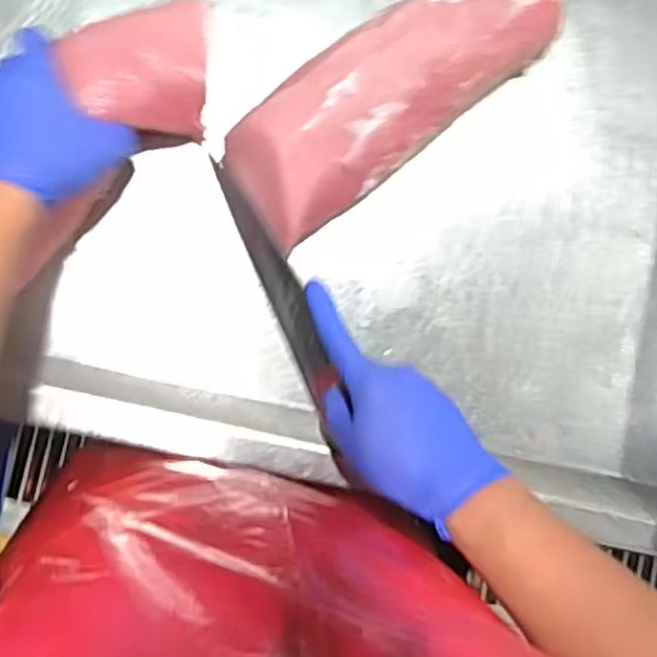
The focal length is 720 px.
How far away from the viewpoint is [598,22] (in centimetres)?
60.8

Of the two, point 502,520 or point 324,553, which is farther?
point 502,520

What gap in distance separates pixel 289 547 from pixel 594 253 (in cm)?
37.6

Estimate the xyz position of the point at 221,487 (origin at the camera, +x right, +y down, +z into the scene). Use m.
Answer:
(-0.068, 0.098, 0.458)

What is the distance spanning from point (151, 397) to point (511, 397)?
284 millimetres

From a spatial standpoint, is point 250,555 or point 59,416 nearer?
point 250,555

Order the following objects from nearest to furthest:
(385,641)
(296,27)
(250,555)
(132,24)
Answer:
1. (385,641)
2. (250,555)
3. (132,24)
4. (296,27)

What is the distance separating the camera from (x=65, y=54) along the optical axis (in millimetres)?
465

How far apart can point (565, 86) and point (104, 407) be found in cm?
45.1

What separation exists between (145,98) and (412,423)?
289 millimetres

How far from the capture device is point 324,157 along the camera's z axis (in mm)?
524

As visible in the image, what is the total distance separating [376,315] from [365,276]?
3.2 cm

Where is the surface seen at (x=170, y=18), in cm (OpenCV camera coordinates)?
(-11.3, -22.2, 49.1)

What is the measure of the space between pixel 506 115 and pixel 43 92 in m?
0.369

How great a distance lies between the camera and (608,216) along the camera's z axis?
24.28 inches

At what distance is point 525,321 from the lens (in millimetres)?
607

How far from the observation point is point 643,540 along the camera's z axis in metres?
0.590

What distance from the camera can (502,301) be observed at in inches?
23.72

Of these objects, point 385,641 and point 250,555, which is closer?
point 385,641

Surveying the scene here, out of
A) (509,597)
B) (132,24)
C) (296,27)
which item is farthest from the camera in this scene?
(296,27)

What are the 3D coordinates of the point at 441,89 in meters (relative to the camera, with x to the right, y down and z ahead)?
(0.084, -0.179, 0.539)

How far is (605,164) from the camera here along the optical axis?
613 millimetres

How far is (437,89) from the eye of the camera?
0.537 metres
